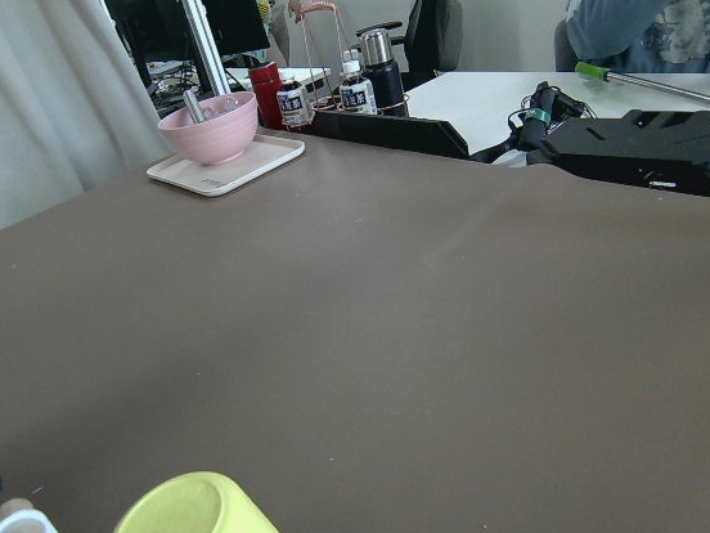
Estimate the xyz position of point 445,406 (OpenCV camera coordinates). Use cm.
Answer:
(7.0, 10.8, 46.1)

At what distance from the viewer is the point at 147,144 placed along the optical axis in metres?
1.827

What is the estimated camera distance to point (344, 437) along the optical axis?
0.457 meters

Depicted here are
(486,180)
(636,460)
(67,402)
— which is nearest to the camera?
(636,460)

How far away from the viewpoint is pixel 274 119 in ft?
4.263

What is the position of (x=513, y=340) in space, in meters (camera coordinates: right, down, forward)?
(0.135, 0.063, 0.510)

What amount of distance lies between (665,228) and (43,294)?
788 millimetres

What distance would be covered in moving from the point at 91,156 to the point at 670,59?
5.135 feet

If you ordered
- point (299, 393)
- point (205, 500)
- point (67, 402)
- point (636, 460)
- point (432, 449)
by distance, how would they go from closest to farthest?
1. point (205, 500)
2. point (636, 460)
3. point (432, 449)
4. point (299, 393)
5. point (67, 402)

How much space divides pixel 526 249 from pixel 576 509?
31.7cm

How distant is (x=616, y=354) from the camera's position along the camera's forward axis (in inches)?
18.37

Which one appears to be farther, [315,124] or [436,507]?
[315,124]

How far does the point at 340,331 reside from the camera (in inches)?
22.90

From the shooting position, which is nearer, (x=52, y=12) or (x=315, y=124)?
(x=315, y=124)

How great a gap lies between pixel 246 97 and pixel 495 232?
0.706 metres

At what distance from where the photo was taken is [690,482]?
36.0 centimetres

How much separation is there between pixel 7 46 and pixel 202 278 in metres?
1.259

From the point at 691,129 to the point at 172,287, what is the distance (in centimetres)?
67.2

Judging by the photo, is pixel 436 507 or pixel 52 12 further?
pixel 52 12

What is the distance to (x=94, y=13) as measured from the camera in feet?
5.443

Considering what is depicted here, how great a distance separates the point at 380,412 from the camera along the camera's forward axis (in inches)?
18.58

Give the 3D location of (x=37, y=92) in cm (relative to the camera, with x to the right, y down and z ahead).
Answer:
(-89.0, -49.0, 165.0)

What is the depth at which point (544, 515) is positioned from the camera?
14.28 inches
